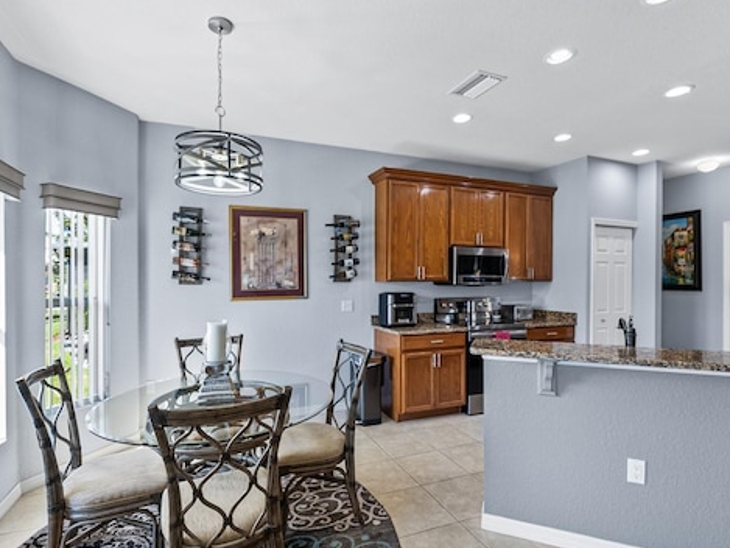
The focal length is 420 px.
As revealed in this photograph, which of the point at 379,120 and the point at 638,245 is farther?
the point at 638,245

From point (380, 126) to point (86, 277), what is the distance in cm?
277

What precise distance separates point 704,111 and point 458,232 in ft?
7.39

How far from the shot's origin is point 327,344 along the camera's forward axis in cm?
434

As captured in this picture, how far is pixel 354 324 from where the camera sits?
14.7ft

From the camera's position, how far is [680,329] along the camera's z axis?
5.50 metres

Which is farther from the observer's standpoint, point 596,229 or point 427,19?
point 596,229

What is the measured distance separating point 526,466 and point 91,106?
384 centimetres

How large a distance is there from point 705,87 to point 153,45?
3.78 metres

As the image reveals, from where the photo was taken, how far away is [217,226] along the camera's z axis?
391 centimetres

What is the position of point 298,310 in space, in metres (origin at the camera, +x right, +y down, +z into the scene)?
(-0.70, 0.38, 4.22)

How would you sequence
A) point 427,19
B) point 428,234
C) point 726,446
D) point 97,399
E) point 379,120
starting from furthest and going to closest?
1. point 428,234
2. point 379,120
3. point 97,399
4. point 427,19
5. point 726,446

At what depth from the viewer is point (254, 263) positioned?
13.2 ft

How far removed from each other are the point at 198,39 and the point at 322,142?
1963 millimetres

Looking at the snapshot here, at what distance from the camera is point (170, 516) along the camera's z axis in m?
1.39

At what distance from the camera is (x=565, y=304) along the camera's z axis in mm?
5059

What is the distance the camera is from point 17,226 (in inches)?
102

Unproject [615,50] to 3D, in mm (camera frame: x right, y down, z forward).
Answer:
(1501, -1340, 2622)

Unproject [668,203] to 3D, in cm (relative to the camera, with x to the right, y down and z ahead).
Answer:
(404, -94, 578)

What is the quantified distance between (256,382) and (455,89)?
2.51 meters

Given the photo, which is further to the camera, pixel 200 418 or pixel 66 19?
pixel 66 19

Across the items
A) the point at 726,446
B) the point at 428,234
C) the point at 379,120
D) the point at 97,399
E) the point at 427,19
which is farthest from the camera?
the point at 428,234

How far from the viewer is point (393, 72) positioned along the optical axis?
9.36 ft
